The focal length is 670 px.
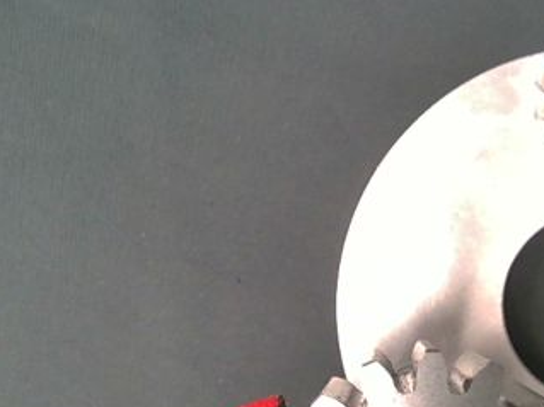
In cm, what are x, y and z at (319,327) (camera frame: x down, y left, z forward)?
(3.3, -1.3, 17.5)

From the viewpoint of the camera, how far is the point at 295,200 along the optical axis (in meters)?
0.180

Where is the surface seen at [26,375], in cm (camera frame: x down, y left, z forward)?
(4.7, 6.6, 18.7)

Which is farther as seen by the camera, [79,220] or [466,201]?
[79,220]

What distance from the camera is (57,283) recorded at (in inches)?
7.40

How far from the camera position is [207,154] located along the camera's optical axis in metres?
0.185

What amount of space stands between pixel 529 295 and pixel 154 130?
0.110 metres

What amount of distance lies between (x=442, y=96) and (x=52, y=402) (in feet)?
0.441

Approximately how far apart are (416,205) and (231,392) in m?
0.070

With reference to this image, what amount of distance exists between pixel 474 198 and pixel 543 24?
5.3 centimetres

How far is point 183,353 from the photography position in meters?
0.180

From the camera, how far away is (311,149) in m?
0.181

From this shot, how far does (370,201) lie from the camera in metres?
0.170

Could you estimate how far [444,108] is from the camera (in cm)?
16.8

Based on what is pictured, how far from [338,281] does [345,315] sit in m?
0.011

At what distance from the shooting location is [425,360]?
0.272 feet

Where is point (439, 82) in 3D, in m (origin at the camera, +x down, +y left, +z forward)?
(-0.032, -0.045, 0.178)

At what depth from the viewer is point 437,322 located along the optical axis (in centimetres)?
16.3

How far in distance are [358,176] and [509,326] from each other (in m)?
0.056
